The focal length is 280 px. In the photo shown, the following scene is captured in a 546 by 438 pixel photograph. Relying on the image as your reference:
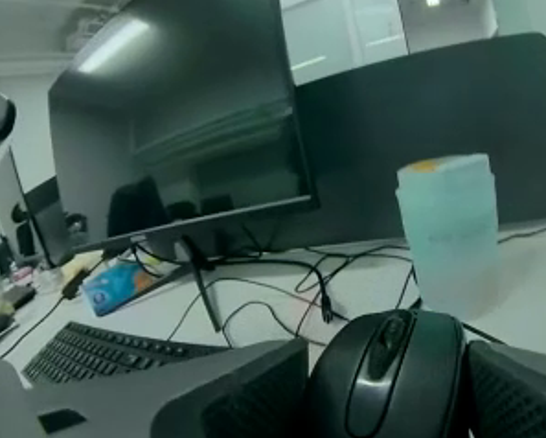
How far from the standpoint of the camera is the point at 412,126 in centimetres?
32.0

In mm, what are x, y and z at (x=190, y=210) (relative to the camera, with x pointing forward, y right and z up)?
(440, -123, 12)

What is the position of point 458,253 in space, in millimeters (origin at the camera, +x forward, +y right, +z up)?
(188, 145, -30)

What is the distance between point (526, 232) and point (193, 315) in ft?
1.651

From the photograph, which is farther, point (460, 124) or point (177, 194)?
point (177, 194)

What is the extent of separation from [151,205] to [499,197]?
1.764 feet

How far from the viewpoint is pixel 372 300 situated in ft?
0.989

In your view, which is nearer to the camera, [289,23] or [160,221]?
[160,221]

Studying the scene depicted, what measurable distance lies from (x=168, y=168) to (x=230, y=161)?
12.3 centimetres

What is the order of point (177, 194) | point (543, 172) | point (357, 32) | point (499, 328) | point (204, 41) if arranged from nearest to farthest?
point (499, 328) → point (543, 172) → point (204, 41) → point (177, 194) → point (357, 32)

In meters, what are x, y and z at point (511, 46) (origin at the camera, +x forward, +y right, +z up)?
(0.214, 0.266, 0.214)

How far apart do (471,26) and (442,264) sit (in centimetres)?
324.9

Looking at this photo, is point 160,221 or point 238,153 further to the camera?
point 160,221

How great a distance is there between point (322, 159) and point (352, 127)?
0.066 metres

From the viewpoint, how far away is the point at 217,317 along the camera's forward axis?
0.408 meters

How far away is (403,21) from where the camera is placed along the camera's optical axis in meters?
2.327

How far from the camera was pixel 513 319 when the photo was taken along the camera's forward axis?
17.2cm

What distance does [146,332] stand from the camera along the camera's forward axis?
17.70 inches

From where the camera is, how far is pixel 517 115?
0.787 feet

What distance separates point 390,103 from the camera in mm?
324

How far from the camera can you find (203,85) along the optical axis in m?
0.369

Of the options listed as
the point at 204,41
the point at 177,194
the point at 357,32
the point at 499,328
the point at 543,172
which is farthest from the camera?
the point at 357,32

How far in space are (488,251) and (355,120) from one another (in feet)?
0.822
